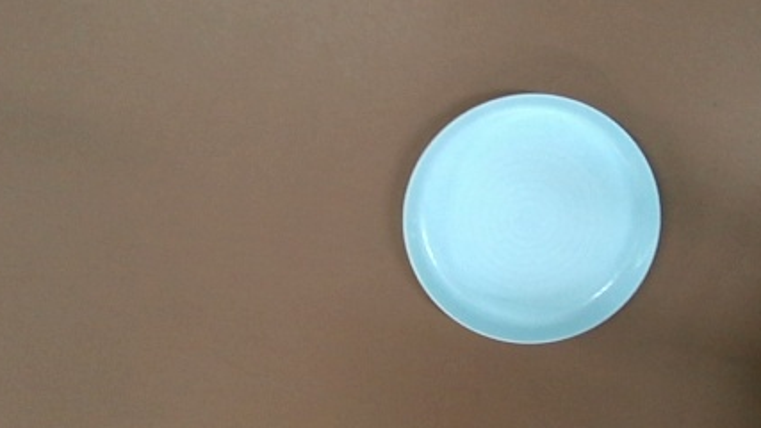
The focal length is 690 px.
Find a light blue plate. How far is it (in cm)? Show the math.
Position in the image: (531, 205)
Edges: (417, 275), (646, 161)
Size in the image = sqrt((646 - 417)**2 + (275 - 161)**2) = 256 px
Actual size ~ 18.6 cm
Depth = focal length * actual size / size in the image = 690 * 18.6 / 256 = 50.1 cm
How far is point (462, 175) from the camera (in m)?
0.51
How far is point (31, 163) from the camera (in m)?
0.54
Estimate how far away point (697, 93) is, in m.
0.49
